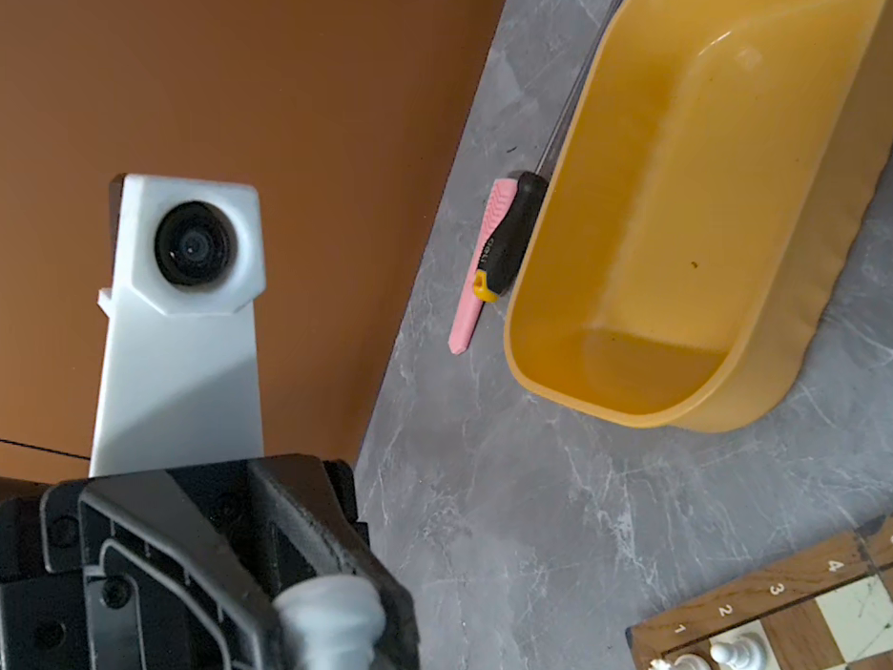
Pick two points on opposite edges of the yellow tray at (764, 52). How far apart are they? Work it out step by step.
Real size ≈ 17.1 cm
Edge pixels: (588, 82), (870, 197)
Size in pixels = √((870 - 588)² + (197 - 82)²) = 305 px
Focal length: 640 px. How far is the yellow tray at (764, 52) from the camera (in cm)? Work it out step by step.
Distance from the camera = focal length · real size / size in pixels = 640 · 17.1 / 305 = 35.9 cm
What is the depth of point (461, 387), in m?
0.56
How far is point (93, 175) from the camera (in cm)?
59.3
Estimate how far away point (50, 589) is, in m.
0.16
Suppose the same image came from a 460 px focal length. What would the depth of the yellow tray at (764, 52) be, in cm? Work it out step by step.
Distance from the camera = focal length · real size / size in pixels = 460 · 17.1 / 305 = 25.8 cm
